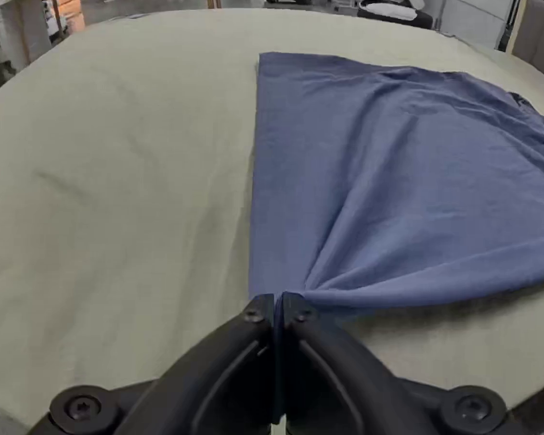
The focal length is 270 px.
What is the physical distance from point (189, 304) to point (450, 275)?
0.612 ft

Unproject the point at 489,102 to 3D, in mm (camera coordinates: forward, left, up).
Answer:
(374, -411, 200)

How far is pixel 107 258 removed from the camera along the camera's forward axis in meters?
0.205

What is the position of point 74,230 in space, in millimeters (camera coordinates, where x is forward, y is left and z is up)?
(219, 188, -19)

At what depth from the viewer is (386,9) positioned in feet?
5.888

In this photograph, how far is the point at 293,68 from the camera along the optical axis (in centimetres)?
40.0

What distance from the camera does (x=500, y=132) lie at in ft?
0.987

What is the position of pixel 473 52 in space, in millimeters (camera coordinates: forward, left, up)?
(701, -755, 579)

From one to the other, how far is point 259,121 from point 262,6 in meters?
3.688

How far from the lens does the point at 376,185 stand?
0.237 metres

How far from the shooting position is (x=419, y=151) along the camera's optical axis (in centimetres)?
26.2

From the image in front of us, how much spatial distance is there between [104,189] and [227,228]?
14.4 cm

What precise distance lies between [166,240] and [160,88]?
11.58 inches

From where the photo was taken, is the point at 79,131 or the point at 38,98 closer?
the point at 79,131

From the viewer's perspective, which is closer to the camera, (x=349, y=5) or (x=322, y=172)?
(x=322, y=172)

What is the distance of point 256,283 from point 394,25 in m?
1.105

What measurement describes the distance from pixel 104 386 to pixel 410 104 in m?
0.449

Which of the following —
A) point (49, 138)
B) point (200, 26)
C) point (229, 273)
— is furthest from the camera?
point (200, 26)

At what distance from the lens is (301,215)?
0.735ft

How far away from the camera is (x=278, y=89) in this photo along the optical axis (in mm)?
361

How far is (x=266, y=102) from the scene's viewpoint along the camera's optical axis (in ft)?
1.121

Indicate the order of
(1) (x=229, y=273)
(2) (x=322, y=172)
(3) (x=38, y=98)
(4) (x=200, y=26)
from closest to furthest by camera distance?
(1) (x=229, y=273) < (2) (x=322, y=172) < (3) (x=38, y=98) < (4) (x=200, y=26)

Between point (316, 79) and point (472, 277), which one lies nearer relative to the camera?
point (472, 277)
